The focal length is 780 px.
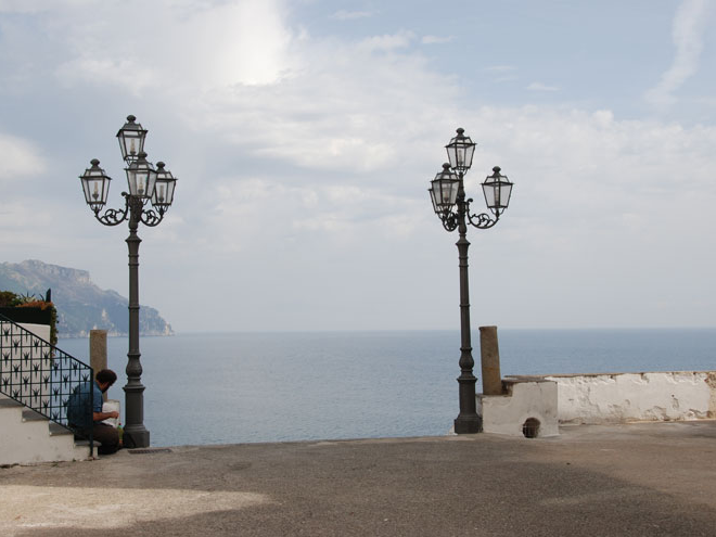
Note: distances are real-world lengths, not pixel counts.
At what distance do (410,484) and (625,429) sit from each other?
6503mm

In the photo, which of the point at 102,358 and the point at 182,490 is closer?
the point at 182,490

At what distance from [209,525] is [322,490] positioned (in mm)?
1743

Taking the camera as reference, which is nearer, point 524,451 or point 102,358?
point 524,451

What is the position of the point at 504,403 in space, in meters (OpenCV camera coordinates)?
(2.45, 2.24, 12.99)

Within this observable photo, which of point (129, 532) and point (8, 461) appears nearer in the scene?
point (129, 532)

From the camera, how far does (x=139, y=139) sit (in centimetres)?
1294

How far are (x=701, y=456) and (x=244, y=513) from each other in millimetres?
6603

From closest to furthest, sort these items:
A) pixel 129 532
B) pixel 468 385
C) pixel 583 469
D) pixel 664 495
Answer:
pixel 129 532
pixel 664 495
pixel 583 469
pixel 468 385

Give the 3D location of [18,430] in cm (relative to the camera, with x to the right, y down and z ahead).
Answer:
(-455, 217, 1035)

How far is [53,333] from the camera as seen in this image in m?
18.1

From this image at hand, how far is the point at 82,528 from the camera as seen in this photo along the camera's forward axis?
6.76 metres

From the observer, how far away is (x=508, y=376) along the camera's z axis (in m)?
14.1

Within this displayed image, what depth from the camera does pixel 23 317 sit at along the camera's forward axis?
55.3 feet

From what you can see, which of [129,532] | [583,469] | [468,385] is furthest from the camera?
[468,385]

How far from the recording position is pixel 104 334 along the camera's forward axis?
13.2 meters

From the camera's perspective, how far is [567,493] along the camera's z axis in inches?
318

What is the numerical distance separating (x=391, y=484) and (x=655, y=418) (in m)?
8.07

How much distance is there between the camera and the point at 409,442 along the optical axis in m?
12.0

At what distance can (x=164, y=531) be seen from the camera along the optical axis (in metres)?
6.65

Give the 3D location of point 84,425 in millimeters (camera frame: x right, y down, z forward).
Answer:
(-3905, 2243, 11017)

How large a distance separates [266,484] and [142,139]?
6750mm

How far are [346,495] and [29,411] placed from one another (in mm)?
5059
